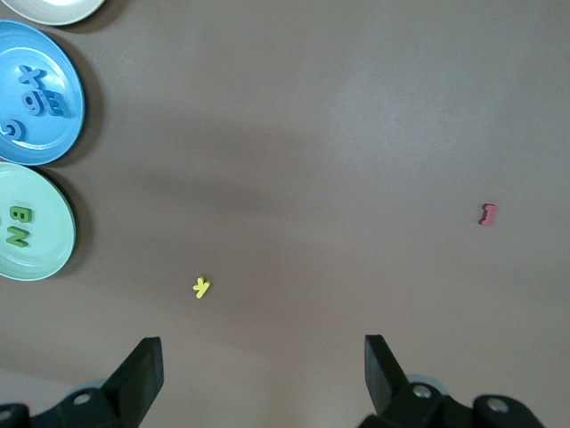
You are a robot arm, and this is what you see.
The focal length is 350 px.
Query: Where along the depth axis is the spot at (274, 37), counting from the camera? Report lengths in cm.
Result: 47.0
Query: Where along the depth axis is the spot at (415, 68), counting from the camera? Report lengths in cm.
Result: 46.6
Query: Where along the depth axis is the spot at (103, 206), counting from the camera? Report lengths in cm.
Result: 55.6
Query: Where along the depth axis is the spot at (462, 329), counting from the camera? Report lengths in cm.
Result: 56.0
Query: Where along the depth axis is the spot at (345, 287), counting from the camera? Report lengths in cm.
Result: 55.7
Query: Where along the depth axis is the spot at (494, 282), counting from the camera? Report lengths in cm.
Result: 53.5
